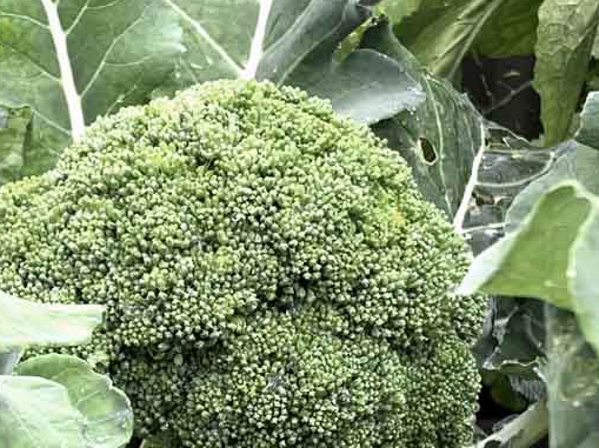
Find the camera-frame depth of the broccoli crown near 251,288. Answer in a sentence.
The camera sees the broccoli crown near 251,288 at a depth of 62.3 cm.
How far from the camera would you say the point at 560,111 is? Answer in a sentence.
The range from the camera to the point at 560,111 is 90.3 cm.
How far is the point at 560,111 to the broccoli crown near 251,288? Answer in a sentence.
Going straight from the point at 560,111 to the broccoli crown near 251,288 covers 32.2 cm.
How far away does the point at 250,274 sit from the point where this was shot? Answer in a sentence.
The depth of the point at 250,274 is 62.2 cm.
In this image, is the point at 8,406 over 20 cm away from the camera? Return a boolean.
True
